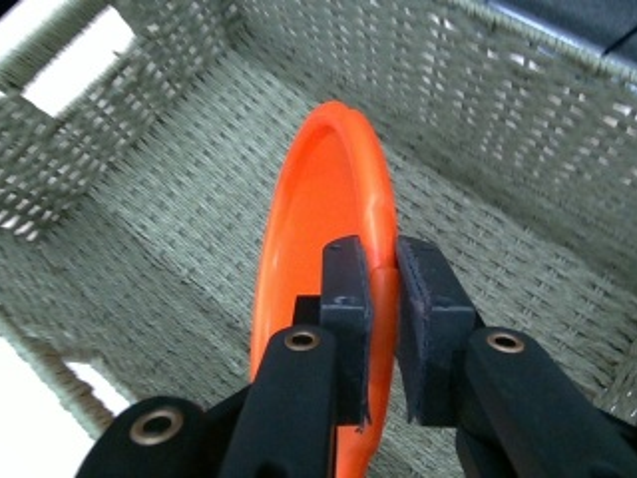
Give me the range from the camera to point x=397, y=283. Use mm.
around 91 millimetres
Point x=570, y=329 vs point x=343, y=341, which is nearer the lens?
point x=343, y=341
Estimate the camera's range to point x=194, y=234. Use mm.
around 326 millimetres
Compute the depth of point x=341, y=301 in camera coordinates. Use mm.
around 76 millimetres
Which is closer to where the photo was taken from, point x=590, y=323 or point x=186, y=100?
point x=590, y=323
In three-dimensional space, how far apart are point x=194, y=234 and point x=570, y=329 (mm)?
around 263 millimetres
